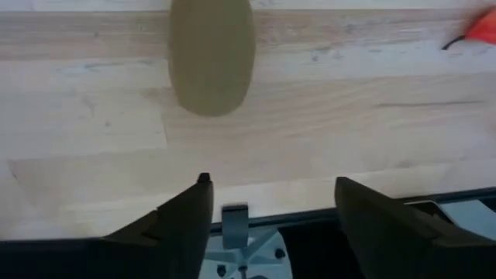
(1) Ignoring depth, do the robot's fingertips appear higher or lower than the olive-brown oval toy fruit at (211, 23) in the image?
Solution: In the image, the robot's fingertips appear lower than the olive-brown oval toy fruit at (211, 23).
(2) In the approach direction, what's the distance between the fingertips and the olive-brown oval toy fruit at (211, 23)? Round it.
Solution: 7cm forward.
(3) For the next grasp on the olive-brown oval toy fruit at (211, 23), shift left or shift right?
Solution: Easy: left.
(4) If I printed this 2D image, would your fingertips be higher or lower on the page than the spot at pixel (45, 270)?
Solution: The fingertips are higher in the 2D image.
